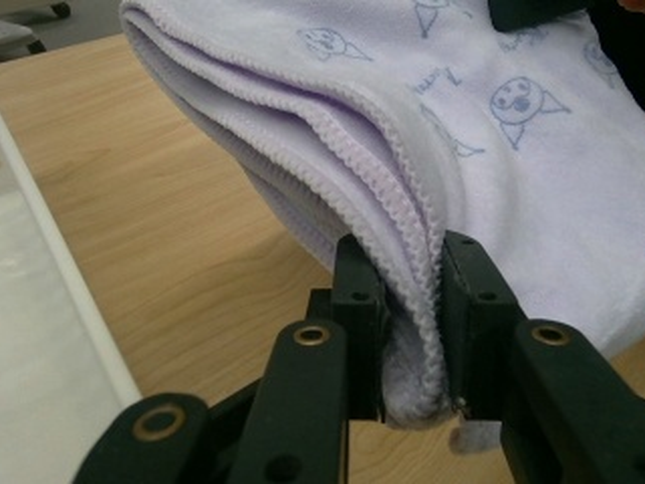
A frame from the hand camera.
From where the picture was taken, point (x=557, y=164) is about 15.4 cm away.
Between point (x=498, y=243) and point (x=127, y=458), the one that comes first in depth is point (x=127, y=458).
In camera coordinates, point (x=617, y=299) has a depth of 11.8 cm.
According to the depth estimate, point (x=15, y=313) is 24.1 cm from the camera.
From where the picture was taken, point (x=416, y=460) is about 18.5 cm away.
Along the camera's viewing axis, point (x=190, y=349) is 22.6 cm out.
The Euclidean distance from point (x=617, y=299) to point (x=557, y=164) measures 5.8 cm.
